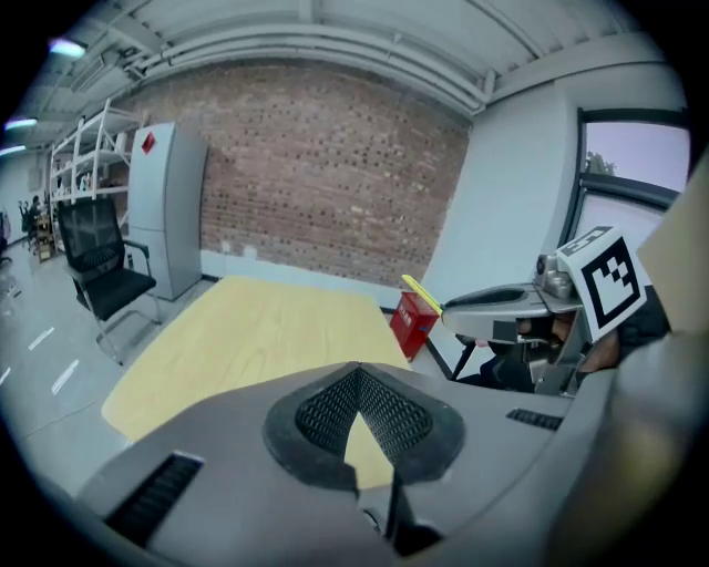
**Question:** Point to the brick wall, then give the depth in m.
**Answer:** (320, 166), 1.31 m

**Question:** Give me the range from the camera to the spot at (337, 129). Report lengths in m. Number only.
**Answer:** 1.17

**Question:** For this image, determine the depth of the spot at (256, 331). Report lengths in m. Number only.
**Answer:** 0.34

